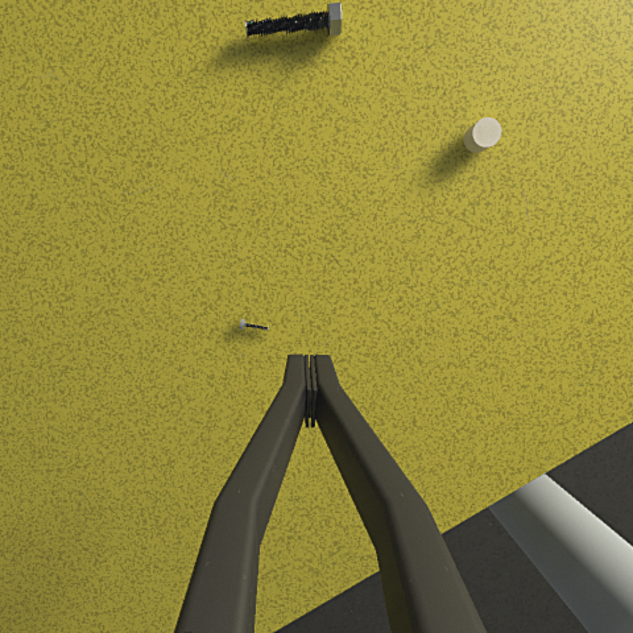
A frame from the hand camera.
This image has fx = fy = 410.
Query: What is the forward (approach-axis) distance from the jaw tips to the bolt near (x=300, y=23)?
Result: 147 mm ahead.
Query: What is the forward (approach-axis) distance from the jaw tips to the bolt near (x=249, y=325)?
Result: 91 mm ahead.
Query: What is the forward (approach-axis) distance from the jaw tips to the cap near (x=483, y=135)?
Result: 122 mm ahead.
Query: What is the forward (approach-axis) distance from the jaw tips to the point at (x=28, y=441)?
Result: 67 mm ahead.
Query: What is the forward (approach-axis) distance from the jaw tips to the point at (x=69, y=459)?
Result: 62 mm ahead.
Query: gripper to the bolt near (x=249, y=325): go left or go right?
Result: The answer is left.
